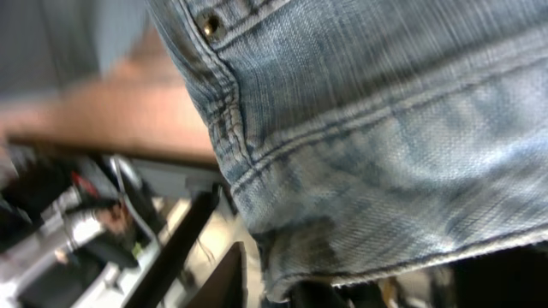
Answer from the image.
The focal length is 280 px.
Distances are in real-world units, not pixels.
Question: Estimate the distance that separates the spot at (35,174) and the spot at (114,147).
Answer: 11.3 cm.

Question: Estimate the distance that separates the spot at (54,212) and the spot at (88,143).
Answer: 9.5 cm.

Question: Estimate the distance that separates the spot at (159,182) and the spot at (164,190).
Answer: 1.2 cm.

